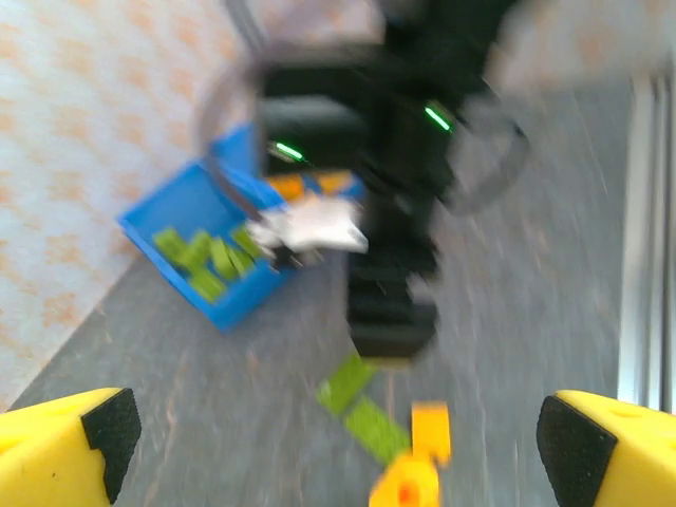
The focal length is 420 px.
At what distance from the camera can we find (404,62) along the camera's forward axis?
209 mm

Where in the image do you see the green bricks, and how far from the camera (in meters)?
(359, 406), 0.408 meters

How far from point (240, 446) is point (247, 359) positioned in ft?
0.33

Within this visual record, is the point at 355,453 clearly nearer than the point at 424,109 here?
No

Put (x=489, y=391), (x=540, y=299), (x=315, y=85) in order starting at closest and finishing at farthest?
(x=315, y=85) → (x=489, y=391) → (x=540, y=299)

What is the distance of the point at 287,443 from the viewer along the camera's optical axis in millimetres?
412

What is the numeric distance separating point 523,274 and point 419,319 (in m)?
0.23

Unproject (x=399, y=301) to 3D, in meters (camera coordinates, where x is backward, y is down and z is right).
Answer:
(-0.277, 0.031, 0.045)

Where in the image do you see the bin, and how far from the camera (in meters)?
[160,206], 0.622 meters

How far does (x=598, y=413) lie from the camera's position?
7.6 cm

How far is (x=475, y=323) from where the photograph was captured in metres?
0.43

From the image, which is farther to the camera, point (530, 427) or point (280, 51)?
point (530, 427)

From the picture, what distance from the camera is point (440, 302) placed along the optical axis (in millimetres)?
461

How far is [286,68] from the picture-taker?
20.0cm

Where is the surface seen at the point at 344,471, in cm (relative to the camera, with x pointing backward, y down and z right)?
(-37.7, 19.8, 1.1)

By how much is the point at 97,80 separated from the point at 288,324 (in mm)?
493

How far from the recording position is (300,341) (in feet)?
1.60

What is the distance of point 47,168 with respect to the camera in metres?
0.60

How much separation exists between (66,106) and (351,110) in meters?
0.58
